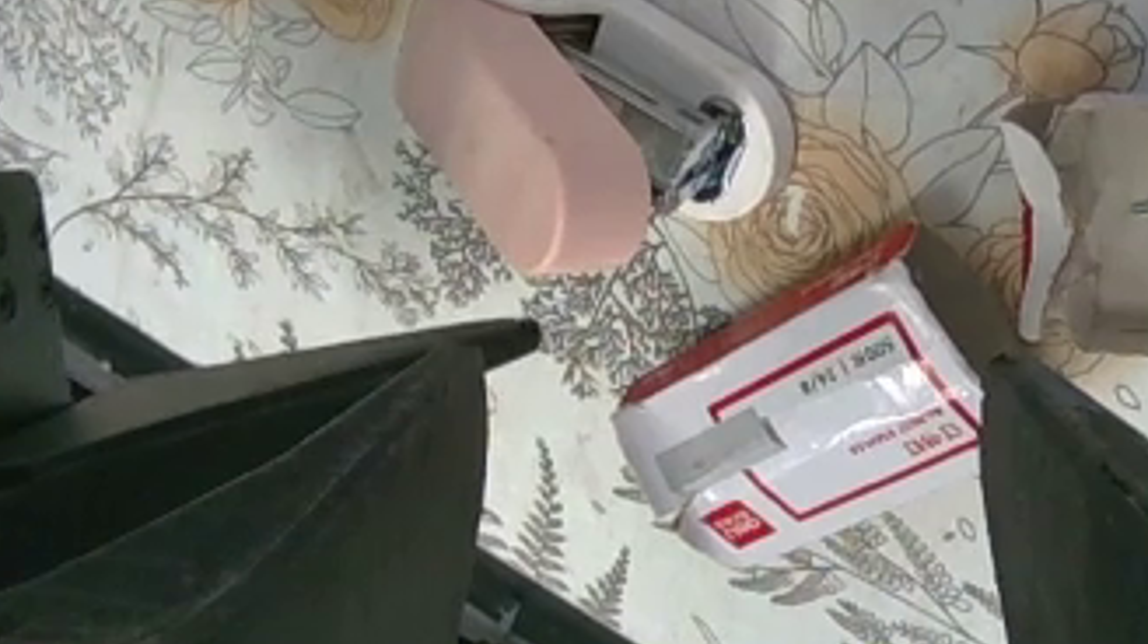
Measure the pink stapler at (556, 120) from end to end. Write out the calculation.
Actual span ≈ 6.1 cm
Edge pixels: (406, 30), (721, 219)
Apparent span = √((721 − 406)² + (219 − 30)²) = 367 px
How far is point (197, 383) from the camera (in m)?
0.205
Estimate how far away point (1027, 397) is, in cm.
12.5
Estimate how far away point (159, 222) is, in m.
0.321
